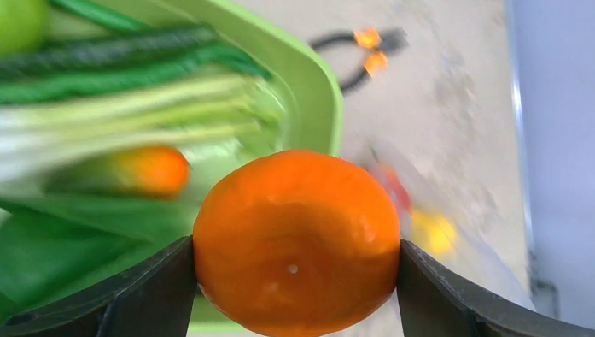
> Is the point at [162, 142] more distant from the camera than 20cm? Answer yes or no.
yes
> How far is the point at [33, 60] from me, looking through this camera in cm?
about 30.5cm
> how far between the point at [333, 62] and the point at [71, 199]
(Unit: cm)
about 32.3cm
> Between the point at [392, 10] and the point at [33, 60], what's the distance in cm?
about 40.7cm
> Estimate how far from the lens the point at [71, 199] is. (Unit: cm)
about 25.1cm
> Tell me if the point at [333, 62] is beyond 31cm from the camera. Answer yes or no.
yes
